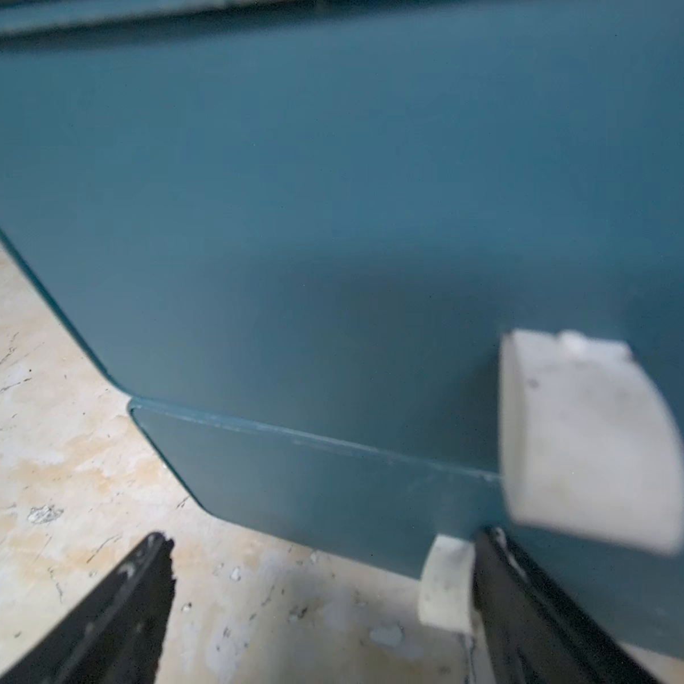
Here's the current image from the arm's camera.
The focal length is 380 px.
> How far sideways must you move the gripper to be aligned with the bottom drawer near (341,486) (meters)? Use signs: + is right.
+0.008
